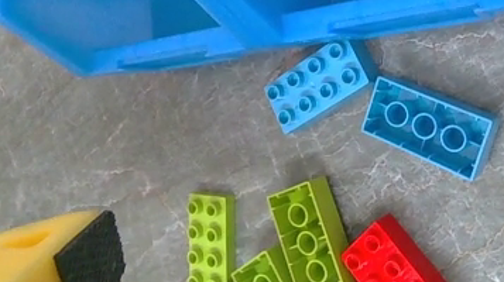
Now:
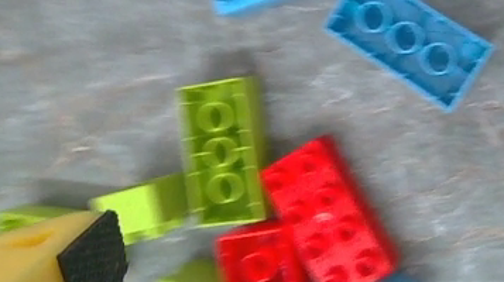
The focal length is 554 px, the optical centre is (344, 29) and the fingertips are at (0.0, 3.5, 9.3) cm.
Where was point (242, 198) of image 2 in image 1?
[332, 277]
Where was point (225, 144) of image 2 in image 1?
[310, 236]
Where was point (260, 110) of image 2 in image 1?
[335, 202]
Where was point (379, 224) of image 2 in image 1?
out of view
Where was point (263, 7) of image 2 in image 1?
[320, 119]
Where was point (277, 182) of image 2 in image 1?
[354, 261]
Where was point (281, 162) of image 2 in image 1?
[355, 244]
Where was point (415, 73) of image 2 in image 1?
[440, 152]
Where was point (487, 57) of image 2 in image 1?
[494, 128]
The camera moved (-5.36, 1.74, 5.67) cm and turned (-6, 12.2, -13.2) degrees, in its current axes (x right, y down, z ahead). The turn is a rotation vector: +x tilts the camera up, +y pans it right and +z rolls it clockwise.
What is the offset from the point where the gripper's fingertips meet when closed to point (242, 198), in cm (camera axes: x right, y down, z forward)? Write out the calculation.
In image 1: (332, 277)
Lens distortion: small
Without the rotation = (332, 277) rotated by (6, -12.2, 13.2) degrees = (165, 196)
Shift in x = 165 - 242 = -77 px
Pixels from centre = 165 - 344 = -179 px
Depth = (focal length × move right - pixels from centre × move ahead) / shift = (554 × (-5.36) - (-179) × 5.67) / (-77) = (-2969.44 - (-1014.93)) / (-77) = -1954.51 / (-77) = 25.4 cm
Right of the camera = (x - centre x) × depth / focal length = (242 - 344) × 25.4 / 554 = -4.7 cm
Down from the camera = (y - centre y) × depth / focal length = (198 - 29) × 25.4 / 554 = 7.7 cm
From the fingertips = (right, down, depth) - fingertips = (-4.7, 7.7, 25.4) - (0.0, 3.5, 9.3) = (-4.7, 4.2, 16.1) cm
Is that point where the fingertips would close? no
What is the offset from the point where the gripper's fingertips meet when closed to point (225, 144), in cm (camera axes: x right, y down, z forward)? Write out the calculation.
In image 1: (310, 236)
Lens distortion: small
Without the rotation = (310, 236) rotated by (6, -12.2, 13.2) degrees = (151, 153)
Shift in x = 151 - 225 = -74 px
Pixels from centre = 151 - 344 = -193 px
Depth = (focal length × move right - pixels from centre × move ahead) / shift = (554 × (-5.36) - (-193) × 5.67) / (-74) = (-2969.44 - (-1094.31)) / (-74) = -1875.13 / (-74) = 25.3 cm
Right of the camera = (x - centre x) × depth / focal length = (225 - 344) × 25.3 / 554 = -5.4 cm
Down from the camera = (y - centre y) × depth / focal length = (144 - 29) × 25.3 / 554 = 5.3 cm
From the fingertips = (right, down, depth) - fingertips = (-5.4, 5.3, 25.3) - (0.0, 3.5, 9.3) = (-5.4, 1.8, 16.0) cm
Is that point where the fingertips would close? no
